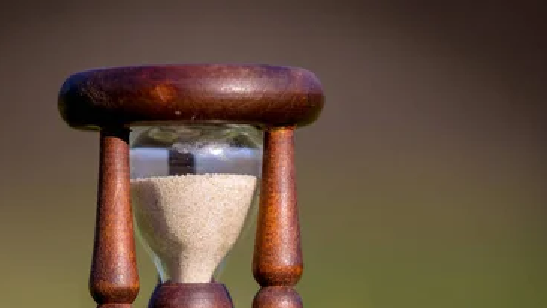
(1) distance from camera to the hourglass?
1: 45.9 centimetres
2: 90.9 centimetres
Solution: 1
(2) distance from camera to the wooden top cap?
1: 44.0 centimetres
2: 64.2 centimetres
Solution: 1
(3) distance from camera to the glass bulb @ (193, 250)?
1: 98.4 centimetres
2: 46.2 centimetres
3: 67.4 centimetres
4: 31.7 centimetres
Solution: 2
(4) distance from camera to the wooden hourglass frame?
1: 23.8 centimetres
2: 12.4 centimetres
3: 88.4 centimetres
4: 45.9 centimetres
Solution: 4
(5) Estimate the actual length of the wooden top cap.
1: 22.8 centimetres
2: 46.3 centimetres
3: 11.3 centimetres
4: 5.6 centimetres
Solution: 4
